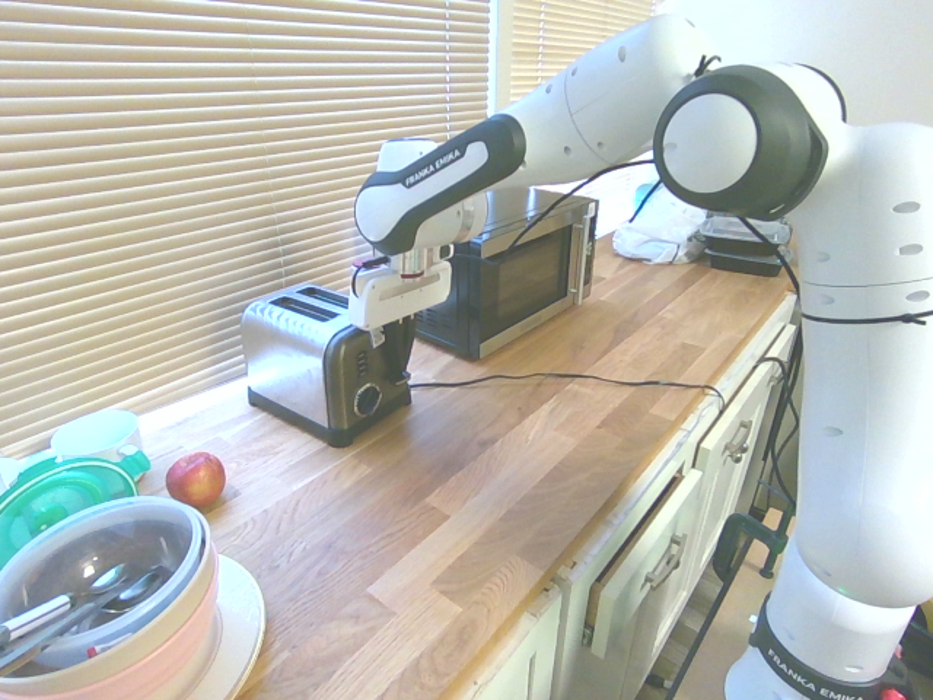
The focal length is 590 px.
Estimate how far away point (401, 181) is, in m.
0.66
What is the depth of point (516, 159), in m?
0.58
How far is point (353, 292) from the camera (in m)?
0.81
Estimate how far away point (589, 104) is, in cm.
53.5
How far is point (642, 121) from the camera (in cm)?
52.4
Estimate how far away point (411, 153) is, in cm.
77.5
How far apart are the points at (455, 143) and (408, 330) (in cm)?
37.0
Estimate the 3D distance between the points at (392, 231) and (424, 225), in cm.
3.8
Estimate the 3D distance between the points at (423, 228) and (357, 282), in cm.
15.7
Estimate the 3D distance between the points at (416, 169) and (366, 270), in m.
0.21
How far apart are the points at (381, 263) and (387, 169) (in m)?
0.13
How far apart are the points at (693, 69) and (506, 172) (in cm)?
18.7
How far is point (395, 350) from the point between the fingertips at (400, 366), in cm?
3.5
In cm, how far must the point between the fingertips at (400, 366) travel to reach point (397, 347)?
4.2
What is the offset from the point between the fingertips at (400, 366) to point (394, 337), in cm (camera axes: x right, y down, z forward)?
-0.5, -4.6, -3.6
